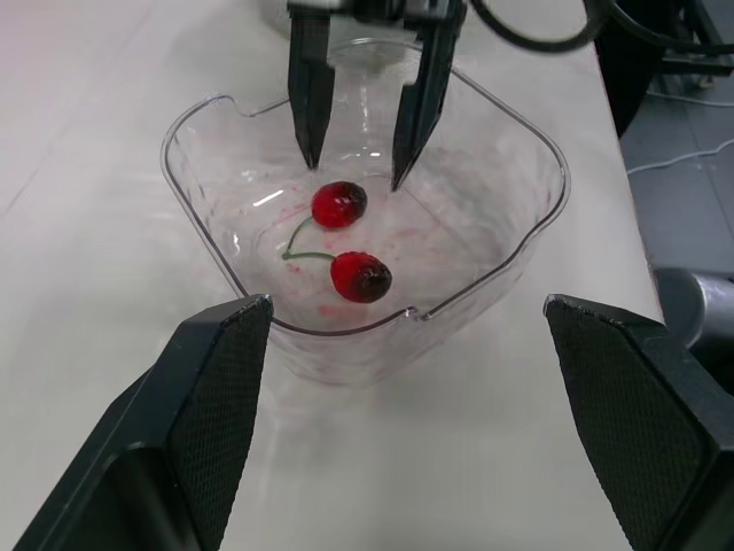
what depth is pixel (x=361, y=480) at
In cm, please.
19.3
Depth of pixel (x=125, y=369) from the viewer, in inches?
8.7
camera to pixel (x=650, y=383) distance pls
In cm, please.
6.6
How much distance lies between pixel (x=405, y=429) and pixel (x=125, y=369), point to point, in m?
0.138
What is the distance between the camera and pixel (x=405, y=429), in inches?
8.1
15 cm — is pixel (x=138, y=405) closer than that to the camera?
Yes
